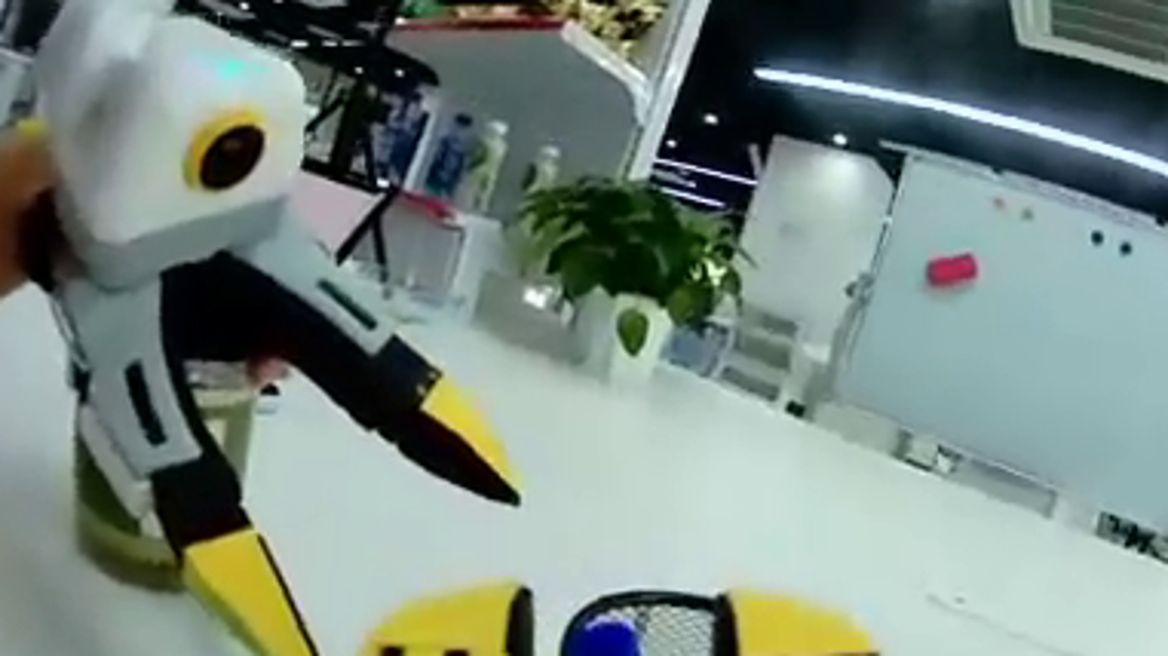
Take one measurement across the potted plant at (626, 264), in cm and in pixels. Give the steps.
Actual span ~ 26.2 cm
Edge pixels: (566, 295), (720, 218)
Span in the image = sqrt((720 - 566)**2 + (295 - 218)**2) = 172 px
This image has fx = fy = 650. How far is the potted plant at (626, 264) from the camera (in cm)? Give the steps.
Distance from the camera = focal length * actual span / span in the image = 650 * 26.2 / 172 = 99.0 cm
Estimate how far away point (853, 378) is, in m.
1.363
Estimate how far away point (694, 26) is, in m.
1.330
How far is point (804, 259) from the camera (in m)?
5.134
